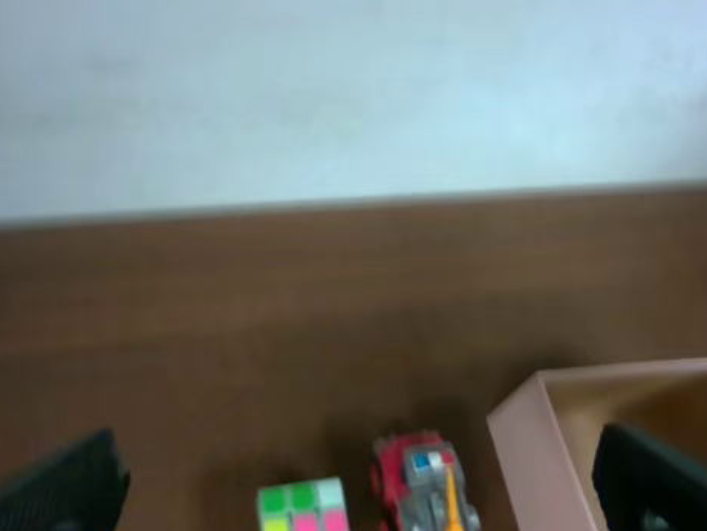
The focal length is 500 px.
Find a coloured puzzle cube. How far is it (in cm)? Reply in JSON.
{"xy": [299, 507], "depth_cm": 33.1}
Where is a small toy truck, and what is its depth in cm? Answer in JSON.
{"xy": [432, 522], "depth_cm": 32.7}
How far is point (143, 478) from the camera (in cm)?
37.6
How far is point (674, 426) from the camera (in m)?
0.464
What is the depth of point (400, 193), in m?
0.600
